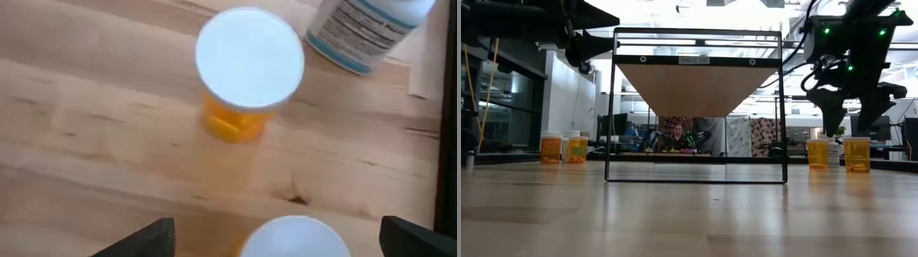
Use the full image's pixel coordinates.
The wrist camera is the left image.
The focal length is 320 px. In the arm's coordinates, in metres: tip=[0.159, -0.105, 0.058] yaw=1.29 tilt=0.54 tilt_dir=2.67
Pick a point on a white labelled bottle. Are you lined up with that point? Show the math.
White labelled bottle: pixel (366, 28)
Spot straight below the gripper: (277, 228)
Gap right in the image ~ 0.054 m
Gap up in the image ~ 0.104 m
Image right, in the arm's axes = (cos(yaw), sin(yaw)) = (cos(1.29), sin(1.29)) = (0.277, 0.961)
Image up, in the arm's axes = (-sin(yaw), cos(yaw)) = (-0.961, 0.277)
Move = gap right * image right + gap up * image up = 0.054 * (0.277, 0.961) + 0.104 * (-0.961, 0.277) = (-0.085, 0.081) m
Goal = tip + move = (0.159, -0.105) + (-0.085, 0.081) = (0.074, -0.024) m
Distance to move = sqrt((-0.085)**2 + 0.081**2) = 0.117 m
Lined up (within 0.02 m)? 0.117 >= 0.02, so no
